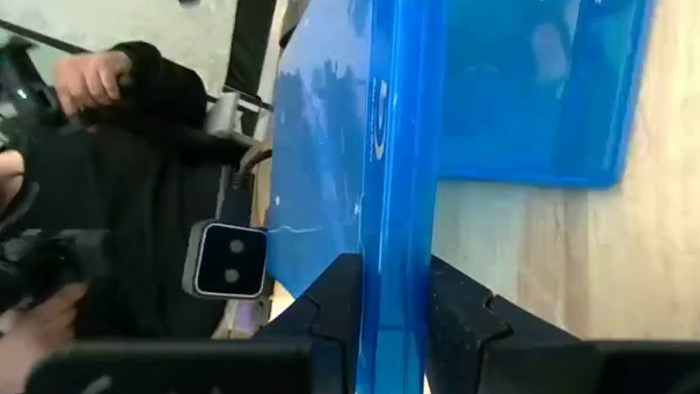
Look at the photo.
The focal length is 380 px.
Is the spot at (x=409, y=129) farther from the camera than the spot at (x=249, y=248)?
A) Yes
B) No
B)

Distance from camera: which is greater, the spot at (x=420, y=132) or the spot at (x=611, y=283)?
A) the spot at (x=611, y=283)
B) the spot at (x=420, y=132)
A)

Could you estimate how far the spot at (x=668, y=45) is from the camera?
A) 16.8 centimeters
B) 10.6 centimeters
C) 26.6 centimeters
B)

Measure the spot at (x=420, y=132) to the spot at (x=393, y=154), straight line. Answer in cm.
0.7 centimeters

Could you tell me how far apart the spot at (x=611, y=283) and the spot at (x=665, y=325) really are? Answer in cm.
1.5 centimeters

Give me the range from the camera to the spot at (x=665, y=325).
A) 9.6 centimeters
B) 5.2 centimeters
A)

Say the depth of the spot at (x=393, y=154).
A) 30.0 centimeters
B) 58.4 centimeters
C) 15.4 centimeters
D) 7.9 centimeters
D)

